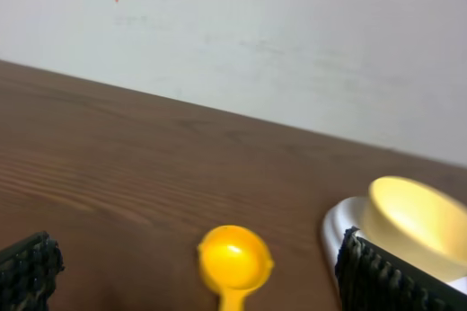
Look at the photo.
I need the offset from my fingertips to the yellow scoop near x=235, y=262 along my own left/right, up/down and forward/back axes. Use a full sentence.
The move is 4 cm right, 16 cm down and 14 cm forward.
Give the straight-line distance between the white scale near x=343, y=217 and the tool tip. Tell me briefly.
Around 29 cm to the white scale.
How far does the hand have to reach forward to get level with the pale yellow bowl near x=418, y=224? Tell me briefly.
I'd say 19 cm.
In the left-right direction, how far is the pale yellow bowl near x=418, y=224 from the fingers? Tell me briefly.
My estimate is 25 cm right.
